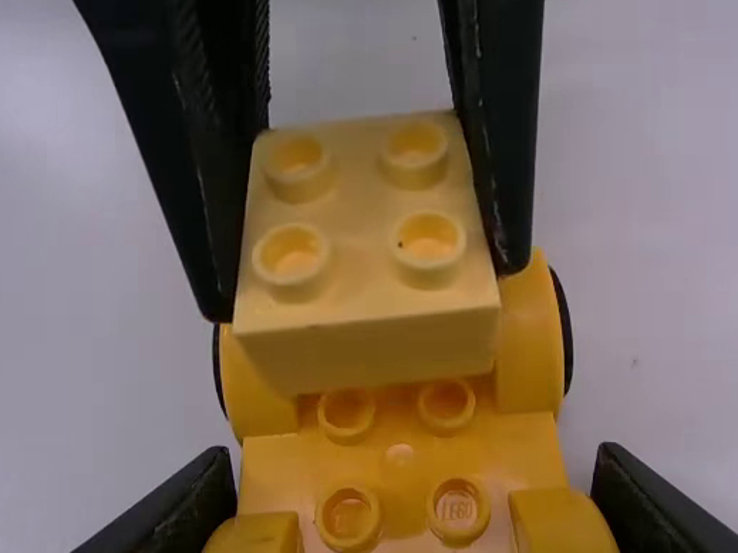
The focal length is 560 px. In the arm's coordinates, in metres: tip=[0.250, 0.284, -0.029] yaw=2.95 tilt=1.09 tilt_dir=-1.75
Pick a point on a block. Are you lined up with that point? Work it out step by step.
Block: pixel (369, 279)
Spot straight below the gripper: (416, 479)
Offset right in the picture ≈ -0.005 m
Offset up in the picture ≈ 0.013 m
Picture right, in the arm's axes = (cos(yaw), sin(yaw)) = (cos(2.95), sin(2.95)) = (-0.982, 0.190)
Picture up, in the arm's axes = (-sin(yaw), cos(yaw)) = (-0.190, -0.982)
Move = offset right × picture right + offset up × picture up = -0.005 × (-0.982, 0.190) + 0.013 × (-0.190, -0.982) = (0.002, -0.014) m
Target = tip + move = (0.250, 0.284) + (0.002, -0.014) = (0.252, 0.270) m
Distance to move = √(0.002² + (-0.014)²) = 0.014 m
Lined up (within 0.02 m)? 0.014 < 0.02, so yes
